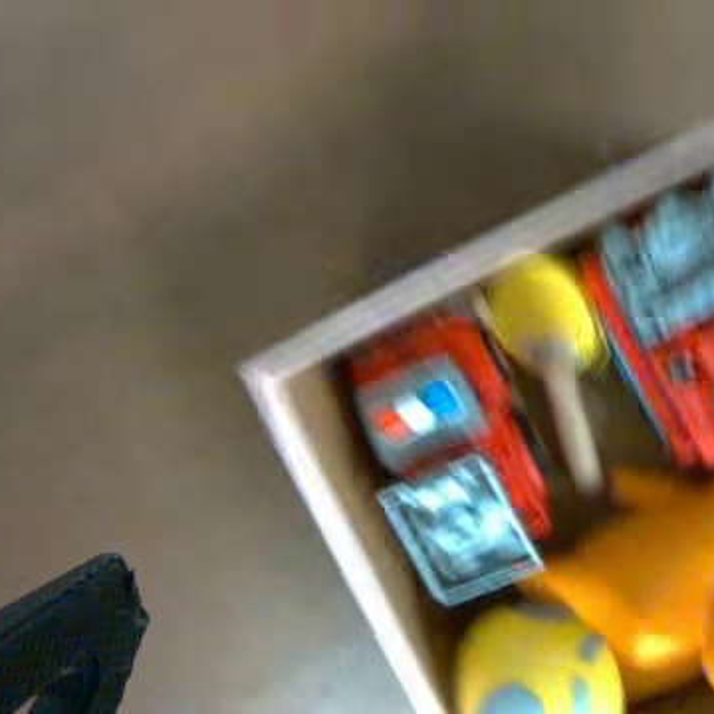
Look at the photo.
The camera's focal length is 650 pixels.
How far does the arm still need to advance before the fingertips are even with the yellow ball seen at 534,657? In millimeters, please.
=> 79
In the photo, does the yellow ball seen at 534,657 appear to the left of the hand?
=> no
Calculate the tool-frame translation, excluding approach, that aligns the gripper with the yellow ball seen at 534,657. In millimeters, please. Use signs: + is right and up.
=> [29, -114]
